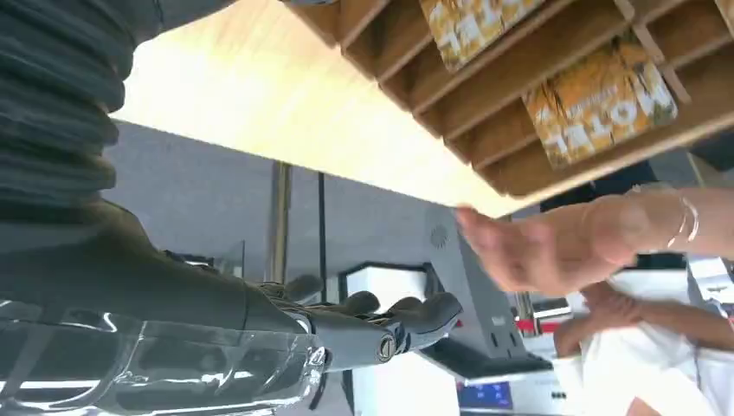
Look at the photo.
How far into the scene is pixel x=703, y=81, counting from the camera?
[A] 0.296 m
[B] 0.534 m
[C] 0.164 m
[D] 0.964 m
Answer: C
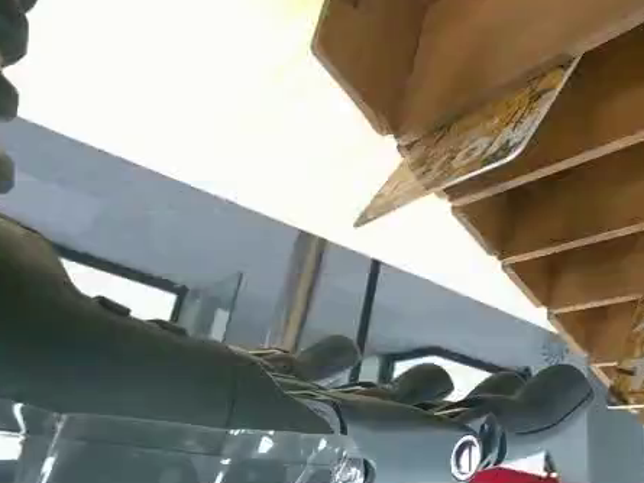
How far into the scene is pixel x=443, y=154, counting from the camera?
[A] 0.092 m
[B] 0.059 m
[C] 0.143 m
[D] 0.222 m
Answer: C
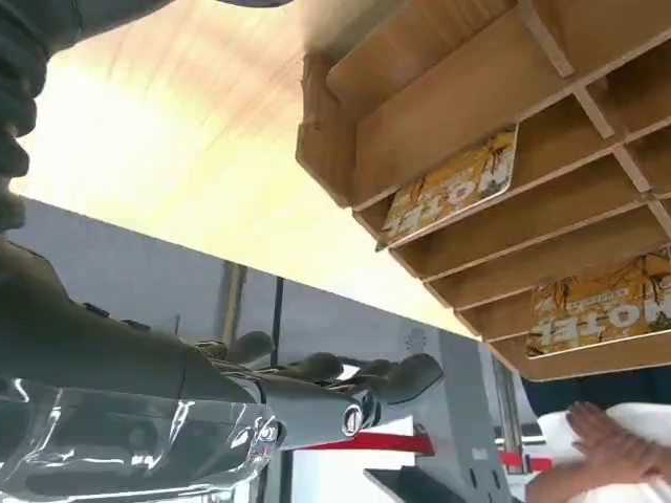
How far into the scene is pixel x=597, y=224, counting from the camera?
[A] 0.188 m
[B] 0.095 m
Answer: A
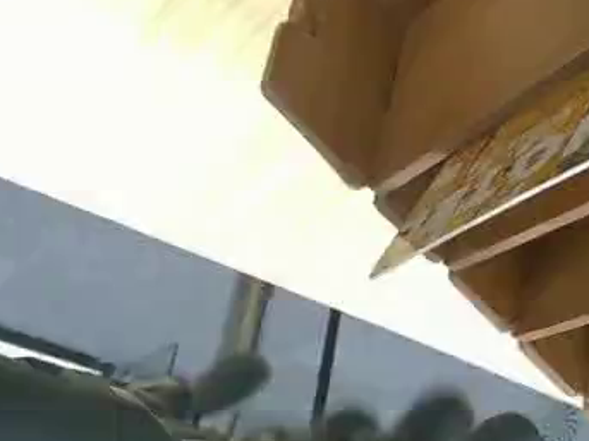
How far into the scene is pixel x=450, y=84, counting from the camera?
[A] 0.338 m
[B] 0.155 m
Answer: B
